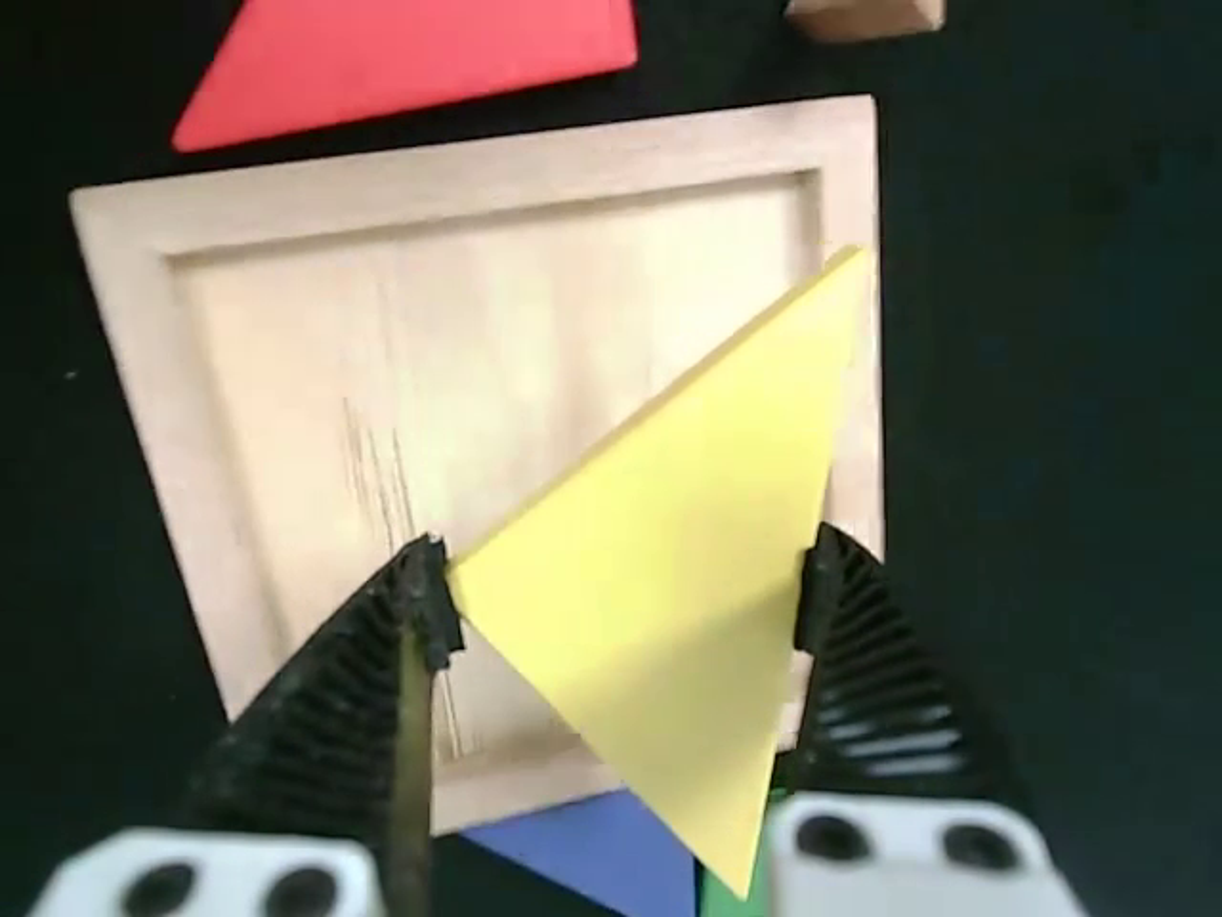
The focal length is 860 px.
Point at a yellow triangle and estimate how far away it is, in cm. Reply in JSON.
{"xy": [669, 593], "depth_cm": 12.9}
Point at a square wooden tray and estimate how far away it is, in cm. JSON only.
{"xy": [476, 381], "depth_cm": 14.5}
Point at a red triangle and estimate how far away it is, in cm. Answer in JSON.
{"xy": [419, 60], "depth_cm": 12.2}
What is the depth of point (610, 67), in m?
0.130
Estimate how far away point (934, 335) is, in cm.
16.7
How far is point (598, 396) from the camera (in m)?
0.152
